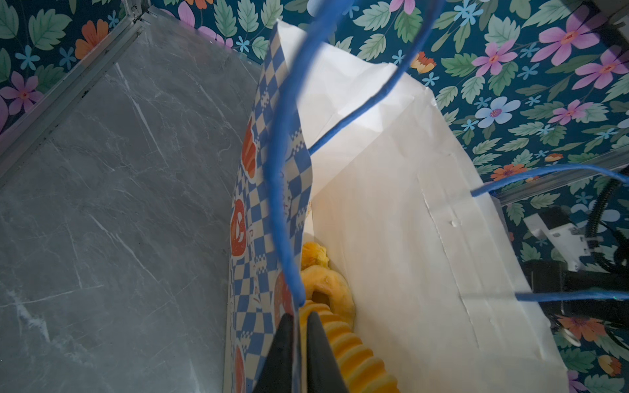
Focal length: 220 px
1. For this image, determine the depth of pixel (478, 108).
around 58.6cm
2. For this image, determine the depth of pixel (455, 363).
around 19.3cm
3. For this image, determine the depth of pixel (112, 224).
around 28.5cm
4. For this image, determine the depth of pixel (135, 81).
around 37.4cm
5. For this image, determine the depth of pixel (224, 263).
around 33.2cm
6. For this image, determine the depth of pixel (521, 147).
around 66.5cm
